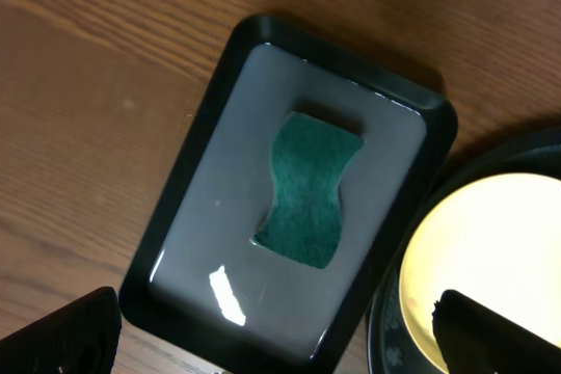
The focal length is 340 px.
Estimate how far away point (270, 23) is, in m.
0.257
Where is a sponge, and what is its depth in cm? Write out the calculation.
Location: (315, 149)
Endpoints: (290, 258), (323, 122)
Size in pixels = √((323 - 290)² + (258 - 122)²) = 140 px
Real size ≈ 11.2 cm
Distance = focal length · real size / size in pixels = 340 · 11.2 / 140 = 27.2 cm
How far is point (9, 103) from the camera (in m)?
0.308
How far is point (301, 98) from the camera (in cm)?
29.3
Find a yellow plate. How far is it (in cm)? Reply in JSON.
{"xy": [509, 242], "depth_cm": 29.2}
